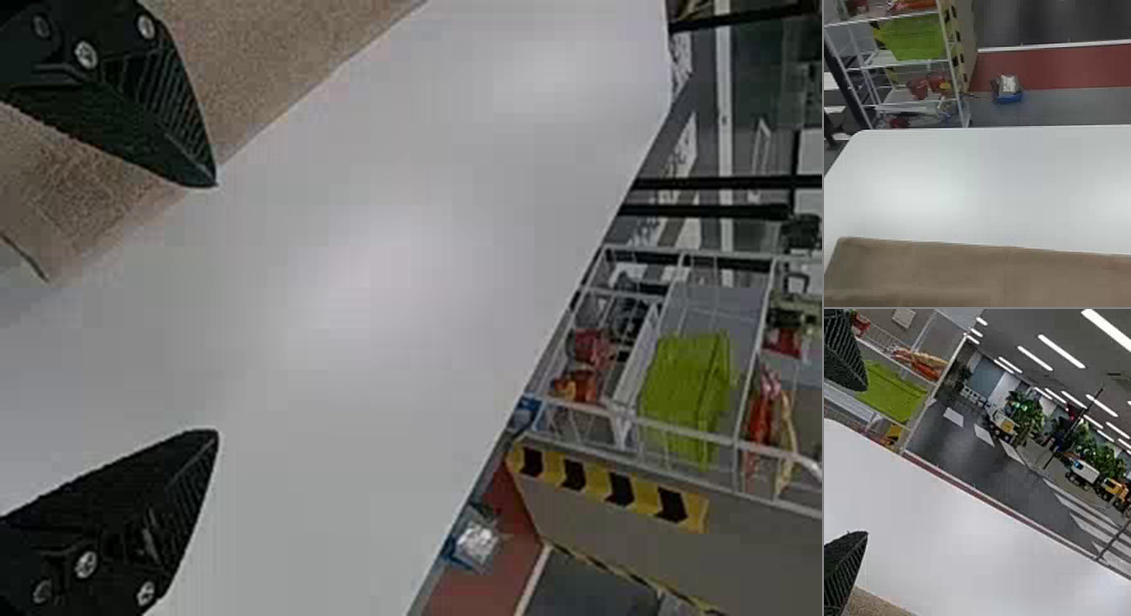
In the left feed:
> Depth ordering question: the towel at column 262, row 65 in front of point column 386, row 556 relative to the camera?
Yep
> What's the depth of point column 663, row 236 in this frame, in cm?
405.8 centimetres
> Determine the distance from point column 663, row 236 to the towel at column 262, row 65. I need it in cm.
424.1 centimetres
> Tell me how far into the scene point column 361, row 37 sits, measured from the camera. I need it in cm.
37.7 centimetres
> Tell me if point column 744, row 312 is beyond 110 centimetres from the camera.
Yep
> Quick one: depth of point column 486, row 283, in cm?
54.7 centimetres
